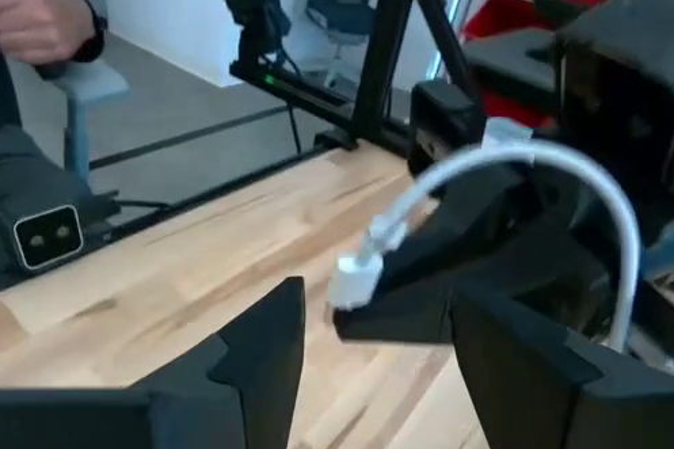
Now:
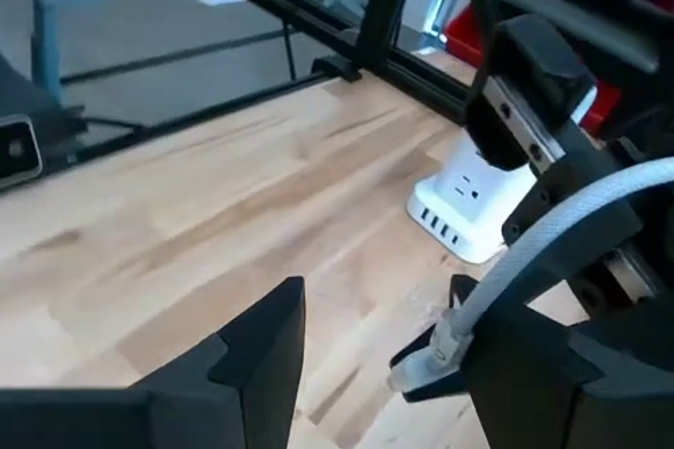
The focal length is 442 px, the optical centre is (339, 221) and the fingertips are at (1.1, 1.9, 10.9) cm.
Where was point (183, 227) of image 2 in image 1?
[204, 290]
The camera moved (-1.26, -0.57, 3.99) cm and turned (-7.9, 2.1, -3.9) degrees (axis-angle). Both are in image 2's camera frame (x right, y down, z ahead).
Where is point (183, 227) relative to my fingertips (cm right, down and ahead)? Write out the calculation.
Same point in image 1: (204, 290)
Lens distortion: small
Corrected for the turn = (204, 290) rotated by (7.9, -2.1, 3.9) degrees = (185, 219)
Parallax in y = 219 - 227 = -8 px, too small to triangulate
Depth by eye ≈ 30.9 cm
Right of the camera = (x - centre x) × depth / focal length = (183 - 339) × 30.9 / 442 = -10.9 cm
Down from the camera = (y - centre y) × depth / focal length = (227 - 221) × 30.9 / 442 = 0.4 cm
From the fingertips = (right, down, depth) - fingertips = (-10.9, 0.4, 30.9) - (1.1, 1.9, 10.9) = (-12.0, -1.5, 20.0) cm
Between the fingers? no
